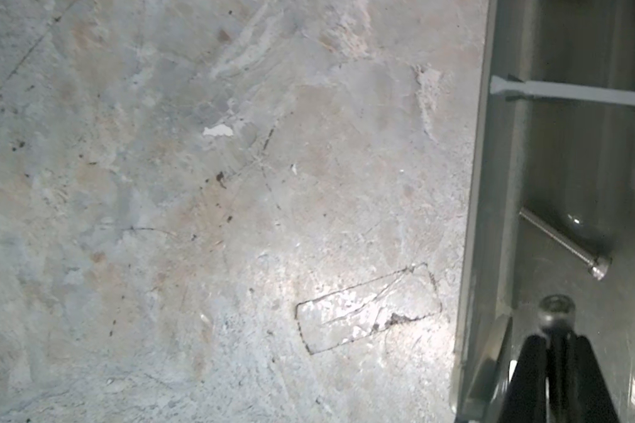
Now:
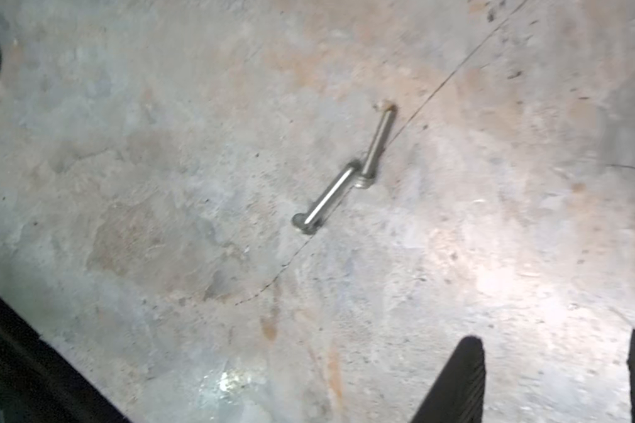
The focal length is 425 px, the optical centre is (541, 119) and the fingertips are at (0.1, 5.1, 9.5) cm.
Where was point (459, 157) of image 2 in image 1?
out of view
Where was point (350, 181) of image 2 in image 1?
out of view
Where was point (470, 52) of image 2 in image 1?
out of view
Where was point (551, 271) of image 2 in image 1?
[83, 349]
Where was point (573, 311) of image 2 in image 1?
[110, 386]
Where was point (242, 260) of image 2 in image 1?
out of view
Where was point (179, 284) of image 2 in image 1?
out of view
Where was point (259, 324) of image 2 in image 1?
out of view
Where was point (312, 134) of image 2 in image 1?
out of view
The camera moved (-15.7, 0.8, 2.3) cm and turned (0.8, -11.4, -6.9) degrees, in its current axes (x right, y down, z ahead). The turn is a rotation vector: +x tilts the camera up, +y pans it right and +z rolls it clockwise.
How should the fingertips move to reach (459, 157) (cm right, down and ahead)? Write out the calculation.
Same point in image 1: out of view, so can't triangulate
Estimated depth ≈ 18.6 cm
Right of the camera = (x − centre x) × depth ÷ focal length = (459 − 541) × 18.6 ÷ 425 = -3.6 cm
Down from the camera = (y − centre y) × depth ÷ focal length = (157 − 119) × 18.6 ÷ 425 = 1.7 cm
From the fingertips = (right, down, depth) − fingertips = (-3.6, 1.7, 18.6) − (0.1, 5.1, 9.5) = (-3.7, -3.4, 9.1) cm
Between the fingers? no
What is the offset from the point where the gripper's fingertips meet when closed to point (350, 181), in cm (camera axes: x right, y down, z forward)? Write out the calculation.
Same point in image 1: out of view, so can't triangulate
Estimated depth ≈ 19.9 cm
Right of the camera ≈ -9.0 cm
Down from the camera ≈ 2.7 cm
From the fingertips = (right, down, depth) − fingertips = (-9.0, 2.7, 19.9) − (0.1, 5.1, 9.5) = (-9.1, -2.4, 10.4) cm
Between the fingers? no
